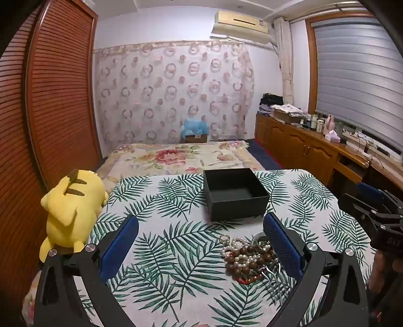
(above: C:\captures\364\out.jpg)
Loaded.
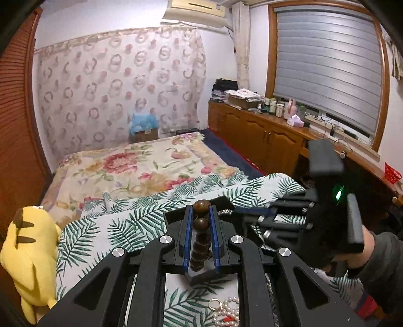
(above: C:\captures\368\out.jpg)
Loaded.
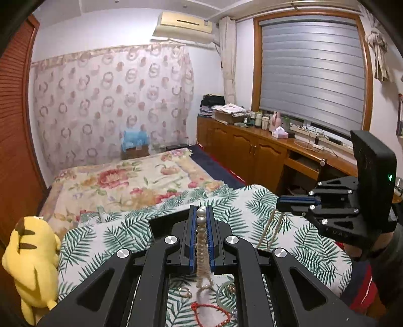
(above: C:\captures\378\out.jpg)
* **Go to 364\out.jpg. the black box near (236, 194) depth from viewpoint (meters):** 0.400
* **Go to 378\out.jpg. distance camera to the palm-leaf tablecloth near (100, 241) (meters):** 0.296
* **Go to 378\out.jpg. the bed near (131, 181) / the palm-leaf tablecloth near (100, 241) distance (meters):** 0.809
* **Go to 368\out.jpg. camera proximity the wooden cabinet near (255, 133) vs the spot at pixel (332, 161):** spot at pixel (332, 161)
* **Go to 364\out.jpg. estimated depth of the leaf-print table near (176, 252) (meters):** 0.251
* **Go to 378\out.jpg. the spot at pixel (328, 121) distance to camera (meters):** 1.126
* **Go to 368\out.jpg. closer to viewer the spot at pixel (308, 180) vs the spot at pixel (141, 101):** spot at pixel (308, 180)
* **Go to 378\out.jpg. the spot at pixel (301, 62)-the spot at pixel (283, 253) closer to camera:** spot at pixel (283, 253)
